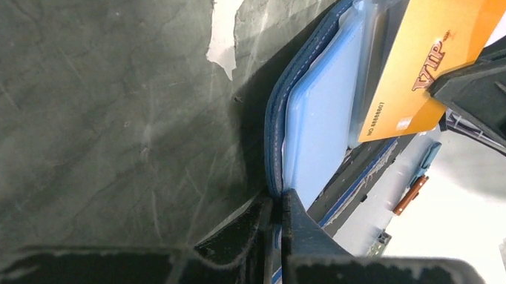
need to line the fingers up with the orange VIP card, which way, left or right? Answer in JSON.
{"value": "right"}
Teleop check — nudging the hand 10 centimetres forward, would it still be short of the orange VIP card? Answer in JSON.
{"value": false}
